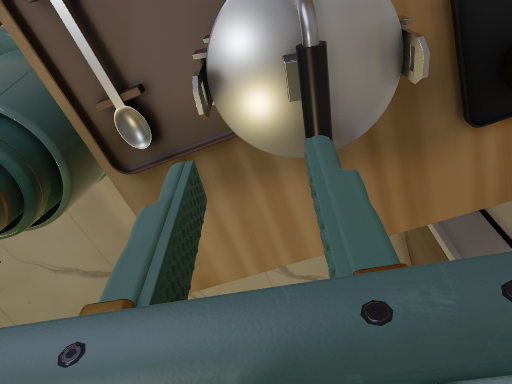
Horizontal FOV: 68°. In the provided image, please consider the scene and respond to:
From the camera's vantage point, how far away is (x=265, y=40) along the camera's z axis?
0.204 meters

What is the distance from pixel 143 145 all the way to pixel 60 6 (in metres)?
0.140

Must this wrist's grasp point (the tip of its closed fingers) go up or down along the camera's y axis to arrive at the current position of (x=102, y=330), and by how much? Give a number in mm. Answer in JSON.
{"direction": "down", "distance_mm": 33}

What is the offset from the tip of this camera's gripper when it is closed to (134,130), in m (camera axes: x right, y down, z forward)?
(-0.124, -0.055, 0.237)

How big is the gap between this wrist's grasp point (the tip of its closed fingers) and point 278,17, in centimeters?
9.5

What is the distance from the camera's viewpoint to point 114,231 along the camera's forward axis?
1.517 m

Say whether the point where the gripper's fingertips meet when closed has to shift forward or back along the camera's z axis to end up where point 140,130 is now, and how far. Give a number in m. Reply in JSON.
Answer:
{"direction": "forward", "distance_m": 0.237}

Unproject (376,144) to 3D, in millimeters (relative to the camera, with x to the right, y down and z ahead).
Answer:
(132, -52, 415)

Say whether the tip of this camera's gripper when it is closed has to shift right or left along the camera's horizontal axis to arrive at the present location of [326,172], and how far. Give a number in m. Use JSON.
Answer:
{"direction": "right", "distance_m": 0.023}

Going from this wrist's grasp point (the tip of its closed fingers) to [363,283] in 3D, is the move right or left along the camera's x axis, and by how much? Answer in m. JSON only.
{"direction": "right", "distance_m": 0.019}

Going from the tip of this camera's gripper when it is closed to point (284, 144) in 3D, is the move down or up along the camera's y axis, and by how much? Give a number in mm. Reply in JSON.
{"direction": "up", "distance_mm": 21}

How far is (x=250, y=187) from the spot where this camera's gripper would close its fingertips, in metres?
0.292

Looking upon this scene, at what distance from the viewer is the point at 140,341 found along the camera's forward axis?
63mm

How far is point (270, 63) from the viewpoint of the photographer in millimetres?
210

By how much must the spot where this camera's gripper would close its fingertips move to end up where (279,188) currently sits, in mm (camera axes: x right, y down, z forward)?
(29, 4, 293)

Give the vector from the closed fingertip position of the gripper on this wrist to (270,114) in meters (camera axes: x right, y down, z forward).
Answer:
(0.010, -0.038, 0.073)

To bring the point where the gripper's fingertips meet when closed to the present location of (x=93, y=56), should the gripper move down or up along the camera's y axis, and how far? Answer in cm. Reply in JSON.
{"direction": "up", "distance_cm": 11.5}

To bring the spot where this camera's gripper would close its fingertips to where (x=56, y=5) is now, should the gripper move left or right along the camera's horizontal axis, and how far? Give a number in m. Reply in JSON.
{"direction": "left", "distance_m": 0.169}
